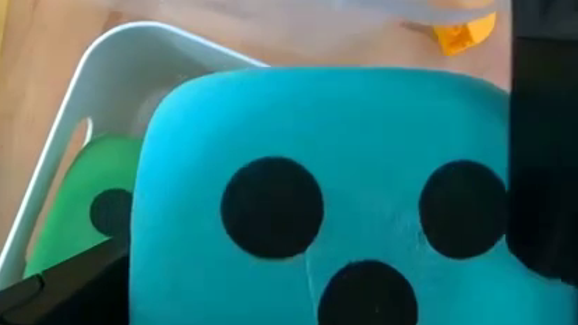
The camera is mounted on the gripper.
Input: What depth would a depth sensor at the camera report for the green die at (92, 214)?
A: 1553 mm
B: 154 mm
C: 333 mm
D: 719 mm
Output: B: 154 mm
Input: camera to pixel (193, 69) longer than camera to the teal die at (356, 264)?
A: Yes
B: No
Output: A: Yes
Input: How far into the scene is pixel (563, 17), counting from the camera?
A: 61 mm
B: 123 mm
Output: A: 61 mm
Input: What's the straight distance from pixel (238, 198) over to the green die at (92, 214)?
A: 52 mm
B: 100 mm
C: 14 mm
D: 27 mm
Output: B: 100 mm
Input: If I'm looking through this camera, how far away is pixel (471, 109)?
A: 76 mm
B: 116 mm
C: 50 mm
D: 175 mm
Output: A: 76 mm
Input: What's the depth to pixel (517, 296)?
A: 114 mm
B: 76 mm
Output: B: 76 mm
